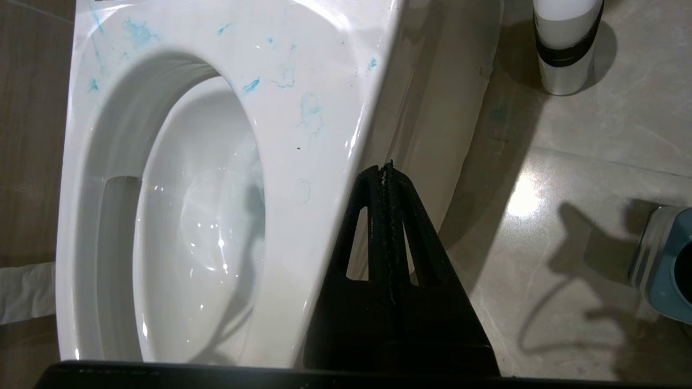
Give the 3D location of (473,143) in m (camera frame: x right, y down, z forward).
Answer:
(0.206, -0.082, 0.573)

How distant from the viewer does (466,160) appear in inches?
22.73

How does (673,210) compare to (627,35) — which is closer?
(673,210)

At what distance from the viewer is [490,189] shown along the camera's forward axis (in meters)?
0.556

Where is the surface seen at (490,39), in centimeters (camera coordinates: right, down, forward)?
(21.2, -23.1, 51.9)

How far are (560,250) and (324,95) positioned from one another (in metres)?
0.460

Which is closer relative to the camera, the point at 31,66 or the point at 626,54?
the point at 626,54

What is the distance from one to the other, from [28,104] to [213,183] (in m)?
0.427

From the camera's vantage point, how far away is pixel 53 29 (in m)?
0.601

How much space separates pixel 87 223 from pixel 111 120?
4.86 inches

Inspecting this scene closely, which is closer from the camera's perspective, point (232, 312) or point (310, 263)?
point (310, 263)

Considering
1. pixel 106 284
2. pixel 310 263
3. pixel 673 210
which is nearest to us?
pixel 310 263

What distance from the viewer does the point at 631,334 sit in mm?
456

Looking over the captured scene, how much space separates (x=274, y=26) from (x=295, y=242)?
13.6 centimetres

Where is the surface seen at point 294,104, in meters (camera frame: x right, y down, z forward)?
(-0.033, -0.055, 0.216)

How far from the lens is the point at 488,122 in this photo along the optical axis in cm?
56.1

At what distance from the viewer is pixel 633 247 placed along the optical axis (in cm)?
45.6

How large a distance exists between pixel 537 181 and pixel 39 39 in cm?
85.0

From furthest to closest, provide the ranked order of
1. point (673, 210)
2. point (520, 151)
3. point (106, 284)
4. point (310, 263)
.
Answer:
point (520, 151) > point (106, 284) > point (673, 210) > point (310, 263)

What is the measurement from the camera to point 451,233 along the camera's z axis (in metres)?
0.588

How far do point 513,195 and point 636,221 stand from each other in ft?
0.502

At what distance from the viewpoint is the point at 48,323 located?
2.302 feet

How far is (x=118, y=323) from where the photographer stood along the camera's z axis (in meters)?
0.418
